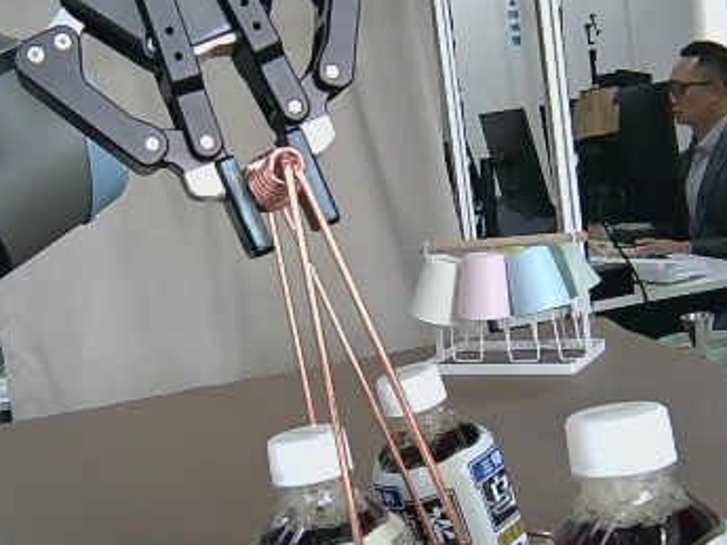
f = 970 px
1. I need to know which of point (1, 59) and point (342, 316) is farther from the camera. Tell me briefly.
The more distant is point (342, 316).
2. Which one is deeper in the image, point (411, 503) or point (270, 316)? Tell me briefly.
The more distant is point (270, 316).
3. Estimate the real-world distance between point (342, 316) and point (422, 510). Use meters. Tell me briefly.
About 1.66 m apart.
